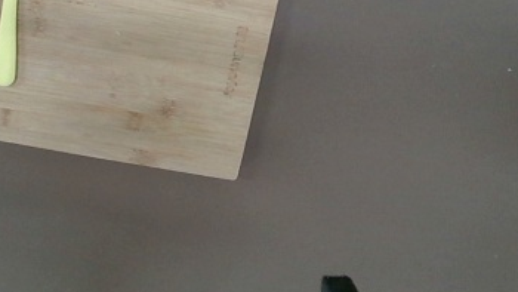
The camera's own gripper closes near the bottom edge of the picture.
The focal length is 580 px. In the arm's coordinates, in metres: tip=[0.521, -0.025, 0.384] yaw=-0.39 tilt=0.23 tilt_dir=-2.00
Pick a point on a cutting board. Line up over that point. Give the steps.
Cutting board: at (147, 9)
Spot straight below the gripper: (180, 11)
Error right in the image: about -0.029 m
Error up in the image: about 0.002 m
Image right, in the arm's axes = (cos(yaw), sin(yaw)) = (cos(-0.39), sin(-0.39)) = (0.925, -0.380)
Image up, in the arm's axes = (-sin(yaw), cos(yaw)) = (0.380, 0.925)
Move = error right * image right + error up * image up = -0.029 * (0.925, -0.380) + 0.002 * (0.380, 0.925) = (-0.026, 0.013) m
New position = tip + move = (0.521, -0.025) + (-0.026, 0.013) = (0.495, -0.012) m
Distance to move = sqrt((-0.026)^2 + 0.013^2) = 0.029 m
Lined up already (within 0.02 m)? 0.029 >= 0.02, so no
